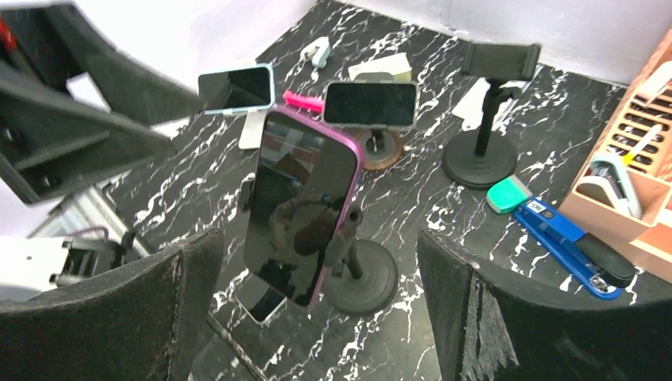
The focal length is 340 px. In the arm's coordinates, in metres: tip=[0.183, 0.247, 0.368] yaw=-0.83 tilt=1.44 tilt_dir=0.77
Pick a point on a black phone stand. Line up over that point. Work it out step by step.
Black phone stand: at (479, 152)
Spot straight below the gripper: (394, 351)
Gap right in the picture: about 0.161 m
Gap up in the picture: about 0.268 m
Picture right, in the arm's axes = (cos(yaw), sin(yaw)) = (cos(-0.83), sin(-0.83)) = (0.675, -0.738)
Picture up, in the arm's axes = (-sin(yaw), cos(yaw)) = (0.738, 0.675)
Move = gap right * picture right + gap up * picture up = 0.161 * (0.675, -0.738) + 0.268 * (0.738, 0.675) = (0.306, 0.062) m
Target = tip + move = (0.183, 0.247) + (0.306, 0.062) = (0.489, 0.309) m
Length of the move = sqrt(0.306^2 + 0.062^2) = 0.312 m
Lined up to begin with (within 0.02 m)? 0.312 >= 0.02, so no
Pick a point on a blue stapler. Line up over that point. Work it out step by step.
Blue stapler: at (603, 270)
Spot straight below the gripper: (394, 351)
Gap right in the picture: about 0.249 m
Gap up in the picture: about 0.065 m
Picture right, in the arm's axes = (cos(yaw), sin(yaw)) = (cos(-0.83), sin(-0.83)) = (0.675, -0.738)
Picture up, in the arm's axes = (-sin(yaw), cos(yaw)) = (0.738, 0.675)
Move = gap right * picture right + gap up * picture up = 0.249 * (0.675, -0.738) + 0.065 * (0.738, 0.675) = (0.216, -0.140) m
Target = tip + move = (0.183, 0.247) + (0.216, -0.140) = (0.399, 0.107) m
Length of the move = sqrt(0.216^2 + (-0.140)^2) = 0.257 m
Lined up to begin with (within 0.02 m)? 0.257 >= 0.02, so no
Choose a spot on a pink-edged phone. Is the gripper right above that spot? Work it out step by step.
Pink-edged phone: at (311, 158)
Spot straight below the gripper: (394, 351)
Gap right in the picture: about -0.014 m
Gap up in the picture: about 0.067 m
Picture right, in the arm's axes = (cos(yaw), sin(yaw)) = (cos(-0.83), sin(-0.83)) = (0.675, -0.738)
Picture up, in the arm's axes = (-sin(yaw), cos(yaw)) = (0.738, 0.675)
Move = gap right * picture right + gap up * picture up = -0.014 * (0.675, -0.738) + 0.067 * (0.738, 0.675) = (0.040, 0.056) m
Target = tip + move = (0.183, 0.247) + (0.040, 0.056) = (0.223, 0.303) m
Length of the move = sqrt(0.040^2 + 0.056^2) = 0.069 m
Lined up (within 0.02 m)? 0.069 >= 0.02, so no
